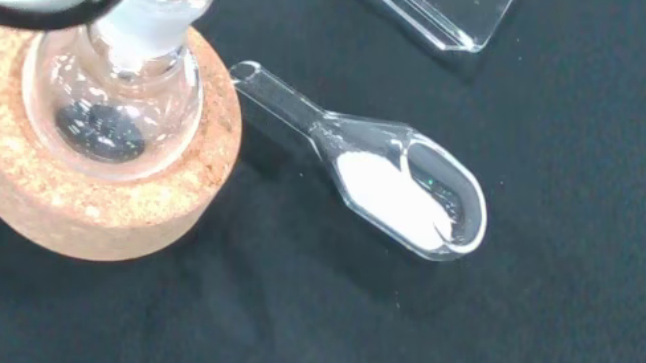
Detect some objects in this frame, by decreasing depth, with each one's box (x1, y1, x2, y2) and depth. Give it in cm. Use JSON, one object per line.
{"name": "white powder", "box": [336, 152, 453, 250], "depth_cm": 28.6}
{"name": "clear glass spoon", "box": [230, 61, 487, 261], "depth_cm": 28.5}

